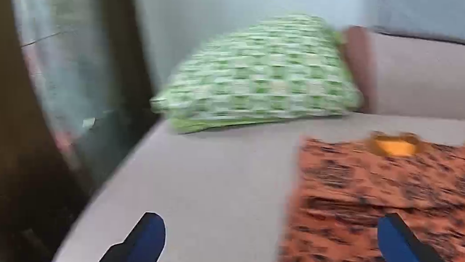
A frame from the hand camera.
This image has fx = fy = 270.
Question: Measure longest side of the green checked pillow. Measure in mm. Return JSON.
Answer: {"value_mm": 486}

Question: How much is the distance from the sofa seat near (220, 189) to the green checked pillow near (281, 68)? Measure in mm. Return JSON.
Answer: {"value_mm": 349}

Question: i need the depth for the green checked pillow
Measure in mm. Return JSON.
Answer: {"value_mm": 682}

